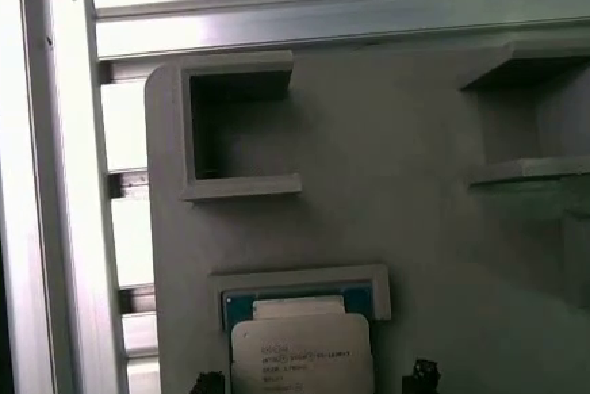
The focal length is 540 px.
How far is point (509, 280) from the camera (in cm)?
18.4
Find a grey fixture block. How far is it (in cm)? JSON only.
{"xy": [555, 115], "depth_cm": 17.5}
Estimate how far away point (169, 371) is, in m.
0.177
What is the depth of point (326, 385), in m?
0.164
